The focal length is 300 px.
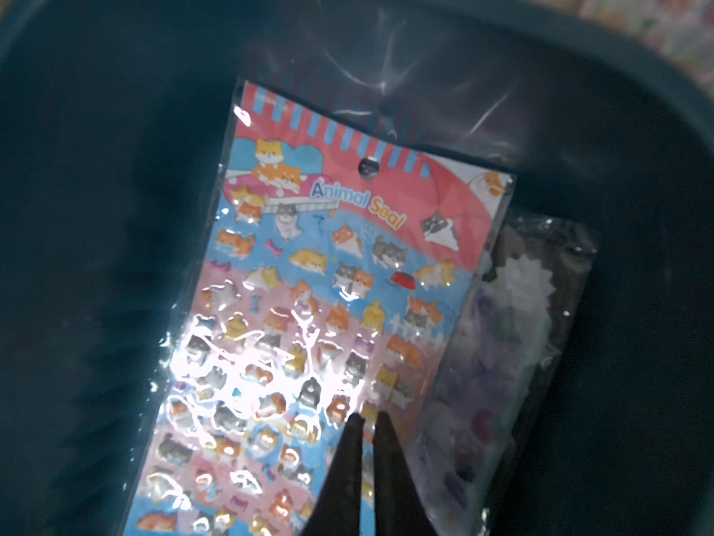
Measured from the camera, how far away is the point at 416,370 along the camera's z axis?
0.380 ft

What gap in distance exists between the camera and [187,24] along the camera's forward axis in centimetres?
8.5

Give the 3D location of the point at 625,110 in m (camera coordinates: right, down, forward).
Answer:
(0.057, -0.031, 0.061)

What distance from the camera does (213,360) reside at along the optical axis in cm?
12.5

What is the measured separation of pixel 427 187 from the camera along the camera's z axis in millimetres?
109

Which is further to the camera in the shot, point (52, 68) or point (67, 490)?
point (67, 490)

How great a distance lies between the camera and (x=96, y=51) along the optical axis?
8.0cm

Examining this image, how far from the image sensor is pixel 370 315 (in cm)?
11.6

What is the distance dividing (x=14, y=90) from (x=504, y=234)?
139 mm

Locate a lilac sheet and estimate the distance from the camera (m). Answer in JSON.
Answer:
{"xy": [515, 348], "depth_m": 0.104}

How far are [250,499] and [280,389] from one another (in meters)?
0.048

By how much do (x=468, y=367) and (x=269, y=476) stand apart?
9.2 centimetres

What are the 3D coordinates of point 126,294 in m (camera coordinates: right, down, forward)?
(-0.085, 0.009, 0.114)

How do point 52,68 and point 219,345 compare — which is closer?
point 52,68

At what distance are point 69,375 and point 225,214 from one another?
7.3 cm

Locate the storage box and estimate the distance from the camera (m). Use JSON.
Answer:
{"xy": [60, 232], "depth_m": 0.091}

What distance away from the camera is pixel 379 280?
0.114 meters

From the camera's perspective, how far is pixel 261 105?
0.358 ft
